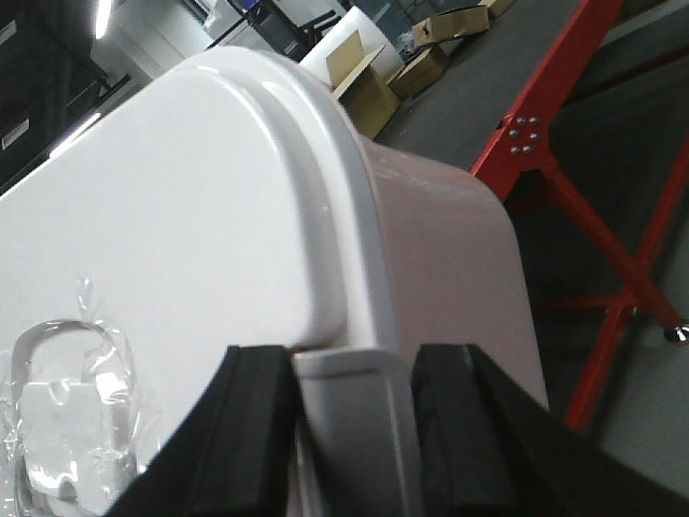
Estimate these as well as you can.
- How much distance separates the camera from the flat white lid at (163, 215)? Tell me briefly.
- Looking through the camera, the flat white lid at (163, 215) is about 15.5 cm away.
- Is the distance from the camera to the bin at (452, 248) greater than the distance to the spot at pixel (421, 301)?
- Yes
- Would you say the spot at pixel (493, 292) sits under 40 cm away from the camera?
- Yes
